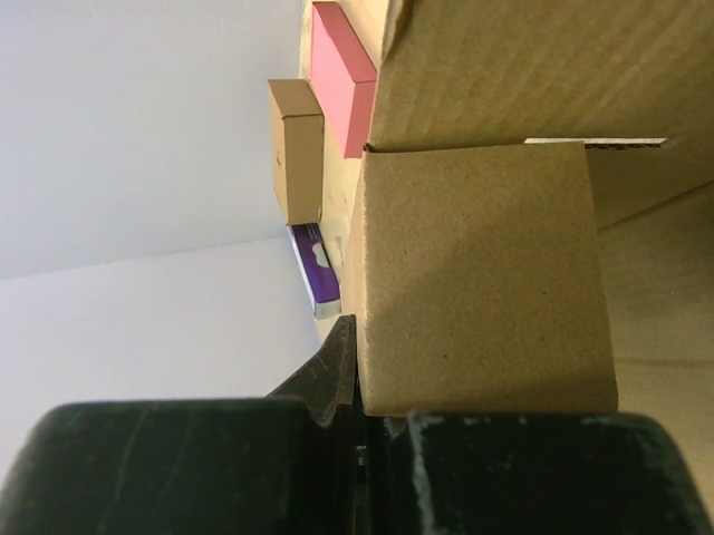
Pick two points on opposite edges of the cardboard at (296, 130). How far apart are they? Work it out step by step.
Physical size ≈ 19.7 cm
Edges: (294, 80), (302, 223)
Size in the image = √((302 − 294)² + (223 − 80)²) = 143 px
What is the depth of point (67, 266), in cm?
88.4
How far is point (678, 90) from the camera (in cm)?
7.3
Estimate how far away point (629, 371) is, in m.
0.17
